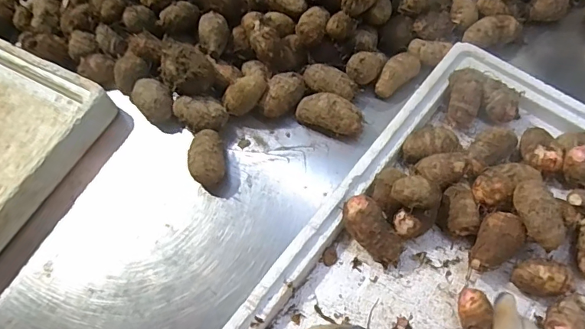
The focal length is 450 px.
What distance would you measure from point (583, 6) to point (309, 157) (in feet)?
1.559

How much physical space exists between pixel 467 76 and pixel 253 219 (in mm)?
301

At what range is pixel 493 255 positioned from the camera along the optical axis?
1.392 feet

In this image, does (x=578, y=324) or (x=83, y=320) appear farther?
(x=83, y=320)

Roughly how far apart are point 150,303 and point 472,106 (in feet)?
1.390

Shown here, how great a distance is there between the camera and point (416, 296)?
1.475 feet

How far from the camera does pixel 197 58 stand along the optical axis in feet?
1.788

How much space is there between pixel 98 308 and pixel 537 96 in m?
0.555

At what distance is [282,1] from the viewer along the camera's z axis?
1.916 ft

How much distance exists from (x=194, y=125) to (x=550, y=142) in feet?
1.369

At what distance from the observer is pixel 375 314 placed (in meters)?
0.448

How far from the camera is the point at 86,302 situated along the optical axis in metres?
0.523

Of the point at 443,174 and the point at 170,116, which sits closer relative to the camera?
the point at 443,174

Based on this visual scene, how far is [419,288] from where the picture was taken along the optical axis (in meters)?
0.453

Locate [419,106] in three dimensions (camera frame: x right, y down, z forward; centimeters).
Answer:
(15.0, -6.8, 51.4)

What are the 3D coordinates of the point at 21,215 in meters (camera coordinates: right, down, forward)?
(-0.311, 0.058, 0.560)

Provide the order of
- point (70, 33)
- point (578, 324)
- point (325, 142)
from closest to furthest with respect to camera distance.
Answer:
point (578, 324) → point (325, 142) → point (70, 33)

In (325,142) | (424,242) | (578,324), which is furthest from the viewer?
(325,142)

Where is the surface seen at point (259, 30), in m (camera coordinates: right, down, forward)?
(-0.039, -0.165, 0.553)

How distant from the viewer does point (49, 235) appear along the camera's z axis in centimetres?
56.4

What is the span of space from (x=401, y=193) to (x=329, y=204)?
7.8cm

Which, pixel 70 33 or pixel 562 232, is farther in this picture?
pixel 70 33

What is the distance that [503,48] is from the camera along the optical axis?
1.875ft
